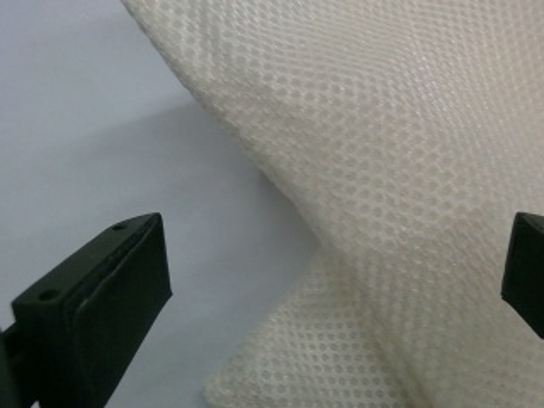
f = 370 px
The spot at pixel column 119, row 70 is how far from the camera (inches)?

7.9in

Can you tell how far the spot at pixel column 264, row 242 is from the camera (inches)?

6.6in

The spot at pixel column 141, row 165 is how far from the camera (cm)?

17.9cm

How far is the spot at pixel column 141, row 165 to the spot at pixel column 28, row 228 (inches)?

2.1in

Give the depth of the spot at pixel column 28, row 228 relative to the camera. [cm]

16.2cm

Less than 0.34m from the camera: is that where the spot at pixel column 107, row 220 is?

Yes

